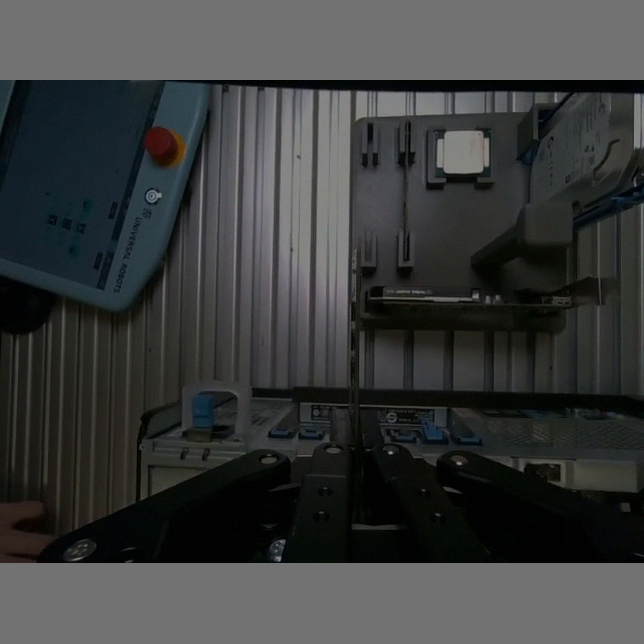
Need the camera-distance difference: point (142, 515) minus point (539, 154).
-276 millimeters.

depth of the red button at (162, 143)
377 millimeters.

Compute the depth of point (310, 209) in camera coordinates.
416 millimeters.

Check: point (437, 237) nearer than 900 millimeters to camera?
Yes.

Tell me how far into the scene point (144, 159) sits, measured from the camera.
399 millimeters.

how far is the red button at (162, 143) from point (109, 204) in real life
89 millimeters.

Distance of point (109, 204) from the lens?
407 millimeters.

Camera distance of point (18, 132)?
426 millimeters.

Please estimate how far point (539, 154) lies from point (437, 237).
115 millimeters.

